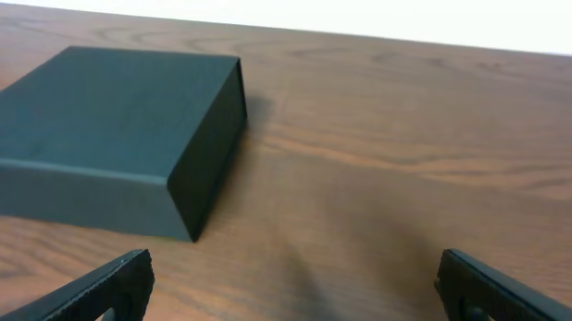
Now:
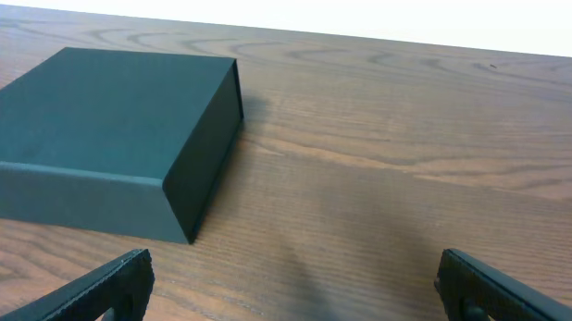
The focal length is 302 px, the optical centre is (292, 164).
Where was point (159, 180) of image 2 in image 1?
[164, 179]
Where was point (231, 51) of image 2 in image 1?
[234, 50]
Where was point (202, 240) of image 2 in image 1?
[205, 239]
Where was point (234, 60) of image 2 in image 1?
[238, 59]
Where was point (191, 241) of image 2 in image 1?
[194, 240]
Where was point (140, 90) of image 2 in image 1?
[144, 88]
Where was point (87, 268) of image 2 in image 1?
[91, 266]
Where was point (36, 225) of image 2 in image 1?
[41, 222]
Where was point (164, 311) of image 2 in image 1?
[168, 309]
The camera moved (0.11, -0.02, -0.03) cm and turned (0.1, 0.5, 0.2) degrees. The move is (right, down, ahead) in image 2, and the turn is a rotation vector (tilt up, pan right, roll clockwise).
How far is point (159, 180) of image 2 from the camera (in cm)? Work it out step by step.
Same point in image 1: (164, 179)
Lens distortion: small
With the camera's turn undone = (164, 179) rotated by (-0.1, -0.5, -0.2) degrees = (161, 180)
Shift in x = 161 - 159 = 2 px, too small to triangulate
Depth by eye ≈ 20.1 cm
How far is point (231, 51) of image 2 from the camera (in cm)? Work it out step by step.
Same point in image 1: (234, 50)
Lens distortion: small
With the camera's turn undone = (234, 50) rotated by (-0.1, -0.5, -0.2) degrees = (231, 51)
Shift in x = 231 - 231 = 0 px, too small to triangulate
Depth by eye ≈ 51.8 cm
